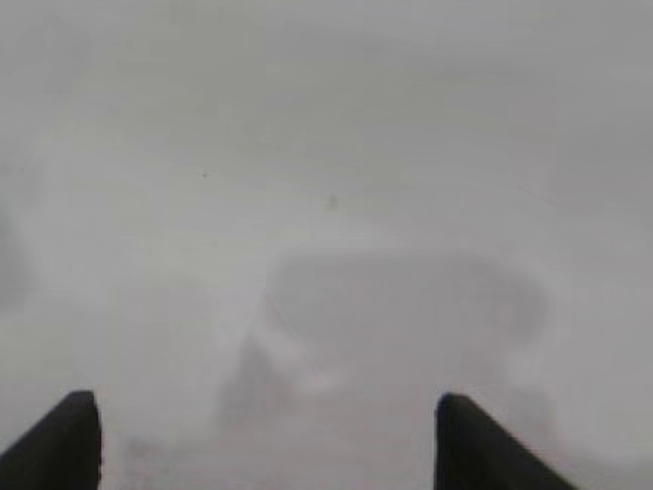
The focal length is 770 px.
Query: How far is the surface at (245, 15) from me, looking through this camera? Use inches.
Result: Roughly 10.6 inches from the viewpoint.
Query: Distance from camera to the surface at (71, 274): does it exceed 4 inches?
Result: yes
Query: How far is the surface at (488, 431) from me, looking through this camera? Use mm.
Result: Roughly 109 millimeters.
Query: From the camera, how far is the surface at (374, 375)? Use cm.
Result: 24.1 centimeters, roughly.
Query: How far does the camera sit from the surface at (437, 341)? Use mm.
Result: The depth is 242 millimeters.
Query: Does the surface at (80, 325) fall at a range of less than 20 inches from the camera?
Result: yes
